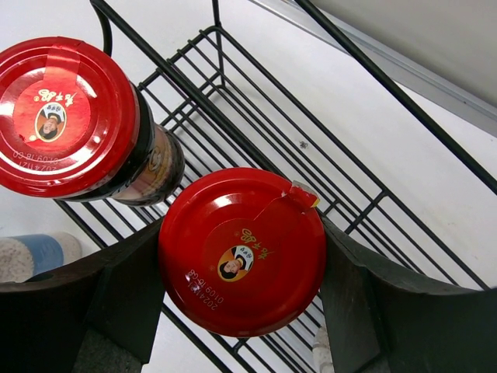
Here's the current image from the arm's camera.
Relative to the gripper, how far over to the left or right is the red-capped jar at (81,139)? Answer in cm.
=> That's 6.3 cm to the left.
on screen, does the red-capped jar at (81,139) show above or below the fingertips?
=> In the image, the red-capped jar at (81,139) is above the fingertips.
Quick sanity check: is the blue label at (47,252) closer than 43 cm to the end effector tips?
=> Yes.
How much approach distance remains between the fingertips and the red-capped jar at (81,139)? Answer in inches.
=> The red-capped jar at (81,139): 0.3 in.
